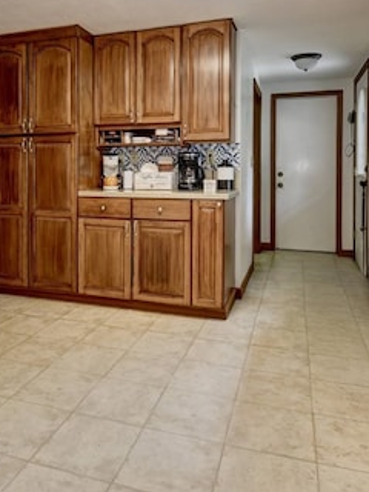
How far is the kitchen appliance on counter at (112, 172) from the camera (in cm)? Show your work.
Edges: (110, 154), (112, 190)
True size: about 32.0 cm
Apparent size = sqrt((112 - 110)^2 + (190 - 154)^2) = 36 px
Focal length: about 440 px
Distance = focal length * true size / apparent size = 440 * 32.0 / 36 = 391.1 cm
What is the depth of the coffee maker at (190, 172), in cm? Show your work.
Edges: (189, 149), (190, 190)
True size: about 35.8 cm
Apparent size = sqrt((190 - 189)^2 + (190 - 149)^2) = 41 px
Distance = focal length * true size / apparent size = 440 * 35.8 / 41 = 384.2 cm
